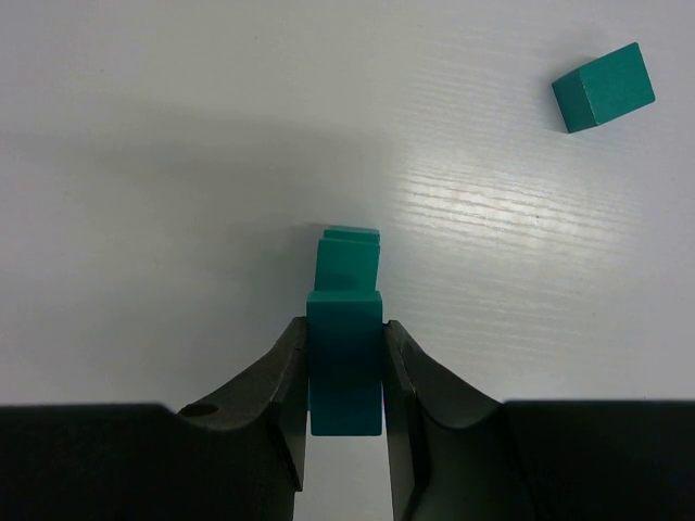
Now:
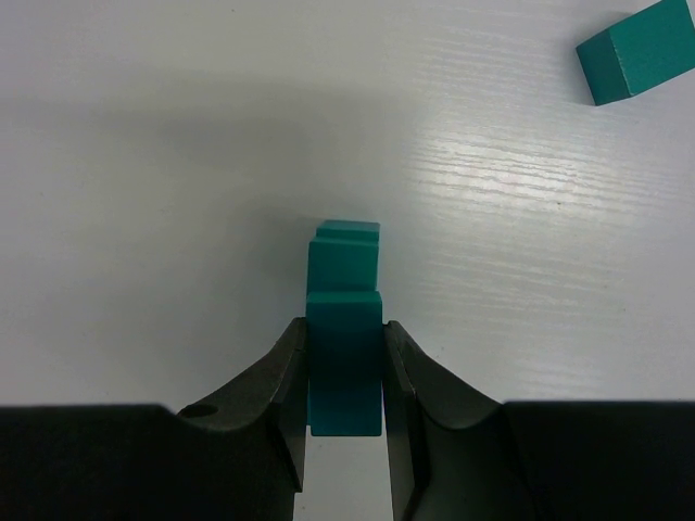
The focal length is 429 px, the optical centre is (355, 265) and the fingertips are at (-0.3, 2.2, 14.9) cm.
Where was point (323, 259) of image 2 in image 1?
[326, 259]
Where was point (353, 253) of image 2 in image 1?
[356, 252]
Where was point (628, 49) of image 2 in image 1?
[594, 86]
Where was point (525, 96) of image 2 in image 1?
[508, 122]
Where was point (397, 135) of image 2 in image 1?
[396, 152]
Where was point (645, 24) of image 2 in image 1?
[608, 66]
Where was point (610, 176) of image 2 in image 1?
[582, 194]
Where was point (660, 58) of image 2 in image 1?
[620, 94]
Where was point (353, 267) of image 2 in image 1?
[355, 266]
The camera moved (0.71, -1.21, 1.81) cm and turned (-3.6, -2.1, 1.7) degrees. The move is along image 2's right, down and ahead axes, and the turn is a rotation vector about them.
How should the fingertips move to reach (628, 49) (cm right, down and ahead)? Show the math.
Same point in image 1: (594, 86)
Lens distortion: small
With the camera's turn undone = (594, 86) rotated by (3.6, 2.1, -1.7) degrees = (616, 41)
Parallax in x = 616 - 628 = -12 px
Pixels from centre = 616 - 355 = 261 px
Depth = (focal length * move right - pixels from centre * move ahead) / parallax = (429 * 0.71 - 261 * 1.81) / (-12) = (304.59 - 472.41) / (-12) = -167.82 / (-12) = 14.0 cm
Right of the camera ~ 9.1 cm
Down from the camera ~ -7.2 cm
Offset = (right, down, depth) - fingertips = (9.1, -7.2, 14.0) - (-0.3, 2.2, 14.9) = (9.4, -9.4, -0.9) cm
Between the fingers? no
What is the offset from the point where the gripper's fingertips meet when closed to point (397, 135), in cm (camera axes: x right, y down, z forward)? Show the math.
Same point in image 1: (396, 152)
Lens distortion: small
With the camera's turn undone = (396, 152) rotated by (3.6, 2.1, -1.7) degrees = (409, 121)
Parallax in y = 121 - 135 = -14 px
Pixels from centre = 121 - 265 = -144 px
Depth = (focal length * move down - pixels from centre * move ahead) / parallax = (429 * (-1.21) - (-144) * 1.81) / (-14) = (-519.09 - (-260.64)) / (-14) = -258.45 / (-14) = 18.5 cm
Right of the camera = (x - centre x) * depth / focal length = (397 - 355) * 18.5 / 429 = 1.8 cm
Down from the camera = (y - centre y) * depth / focal length = (135 - 265) * 18.5 / 429 = -5.6 cm
Offset = (right, down, depth) - fingertips = (1.8, -5.6, 18.5) - (-0.3, 2.2, 14.9) = (2.1, -7.8, 3.6) cm
Between the fingers? no
